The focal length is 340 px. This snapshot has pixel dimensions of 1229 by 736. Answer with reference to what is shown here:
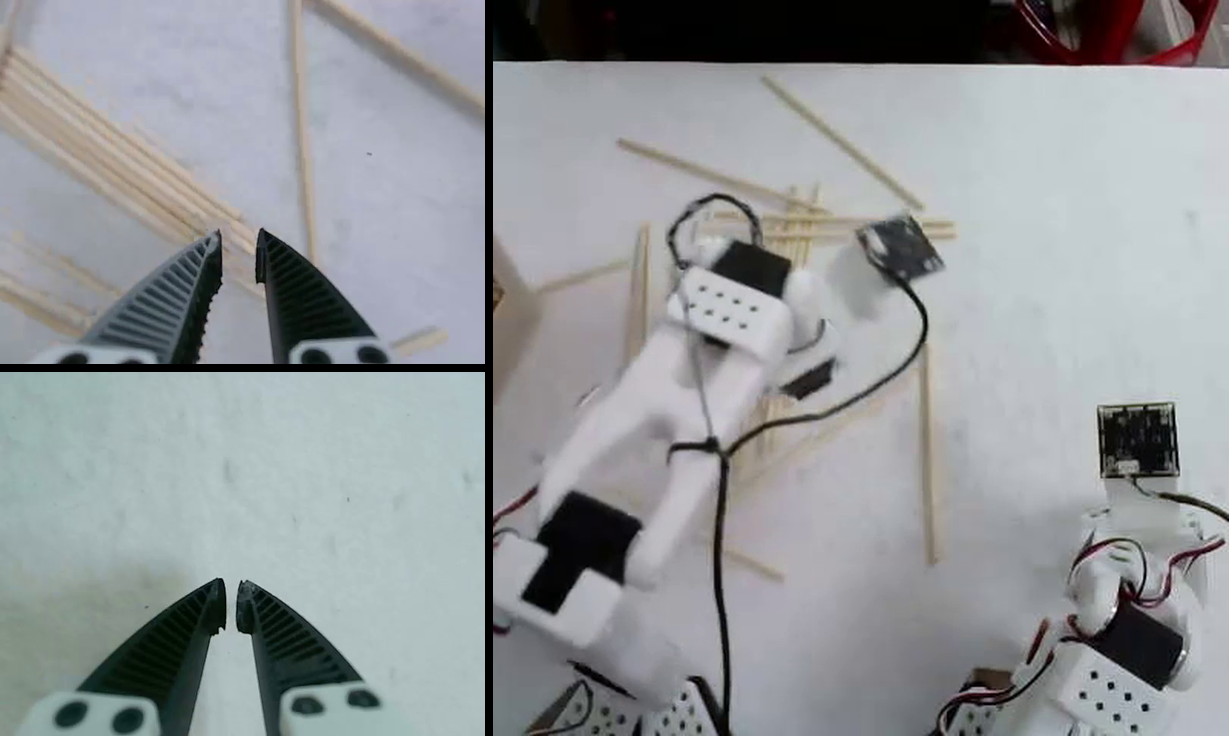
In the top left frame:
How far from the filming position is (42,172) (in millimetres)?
178

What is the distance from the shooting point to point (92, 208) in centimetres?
18.3

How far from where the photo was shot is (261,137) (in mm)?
159

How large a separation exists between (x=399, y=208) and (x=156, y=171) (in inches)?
4.65

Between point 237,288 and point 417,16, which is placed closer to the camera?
point 417,16

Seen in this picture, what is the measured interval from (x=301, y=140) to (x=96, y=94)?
9.7 cm

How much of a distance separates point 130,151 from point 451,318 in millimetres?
186

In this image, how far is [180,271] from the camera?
0.363ft

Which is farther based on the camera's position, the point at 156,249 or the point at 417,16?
the point at 156,249

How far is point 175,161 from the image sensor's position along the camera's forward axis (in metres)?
0.168

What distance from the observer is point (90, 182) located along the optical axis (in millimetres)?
176

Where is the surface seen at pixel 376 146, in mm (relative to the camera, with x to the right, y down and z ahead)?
(63, -14, 155)

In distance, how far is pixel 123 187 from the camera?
17.5 centimetres

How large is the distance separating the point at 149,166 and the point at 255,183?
0.053 metres

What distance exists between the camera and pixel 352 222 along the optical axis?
16.8 centimetres

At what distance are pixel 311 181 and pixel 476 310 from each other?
112 mm

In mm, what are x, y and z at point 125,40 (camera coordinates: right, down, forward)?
(-47, -60, 150)

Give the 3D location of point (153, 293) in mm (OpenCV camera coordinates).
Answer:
(-24, 33, 100)

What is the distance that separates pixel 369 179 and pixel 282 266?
72mm

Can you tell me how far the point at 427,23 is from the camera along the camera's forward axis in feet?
0.445
